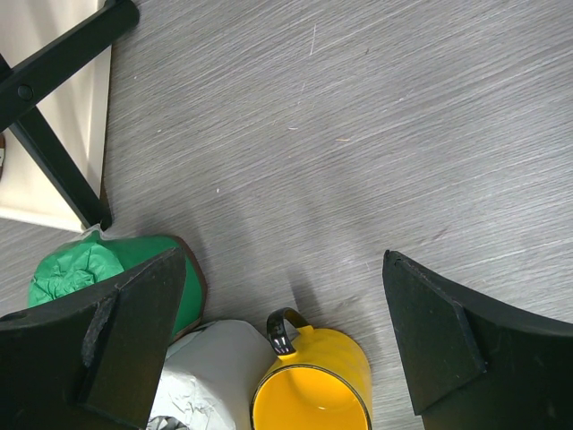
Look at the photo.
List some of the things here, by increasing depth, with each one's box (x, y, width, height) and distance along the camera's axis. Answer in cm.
white paper roll: [150, 320, 126, 110], 24.1 cm
green package: [29, 230, 177, 108], 25.2 cm
black metal stand: [0, 0, 139, 229], 25.9 cm
yellow mug: [251, 308, 121, 122], 30.3 cm
white tray: [0, 0, 111, 231], 35.3 cm

